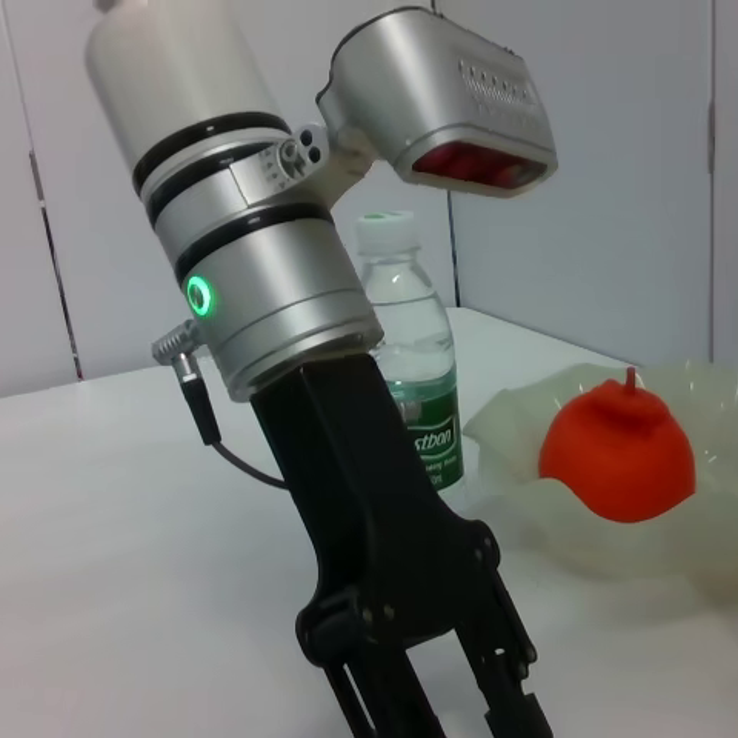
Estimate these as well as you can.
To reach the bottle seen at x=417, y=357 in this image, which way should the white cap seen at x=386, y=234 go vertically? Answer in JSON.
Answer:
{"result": "down"}
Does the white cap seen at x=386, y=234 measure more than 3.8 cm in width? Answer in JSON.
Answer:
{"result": false}
